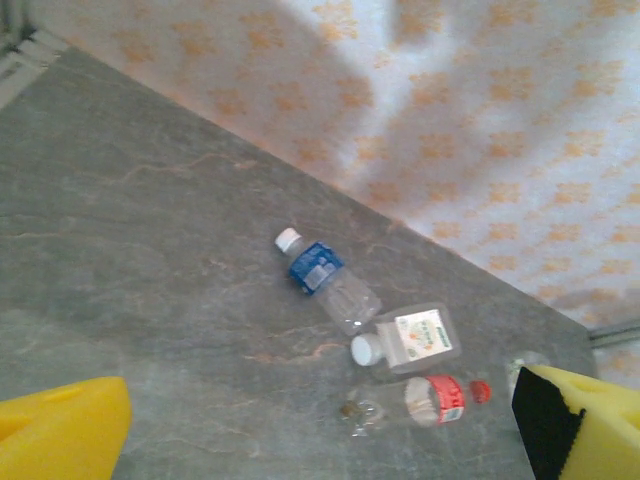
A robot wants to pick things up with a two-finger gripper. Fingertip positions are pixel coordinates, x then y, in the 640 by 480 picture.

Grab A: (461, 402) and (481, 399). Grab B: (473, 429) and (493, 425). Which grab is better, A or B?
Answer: A

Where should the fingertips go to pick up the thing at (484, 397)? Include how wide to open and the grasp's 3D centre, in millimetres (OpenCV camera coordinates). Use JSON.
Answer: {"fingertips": [[469, 379], [470, 410]], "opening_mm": 46, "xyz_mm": [233, 231, 587]}

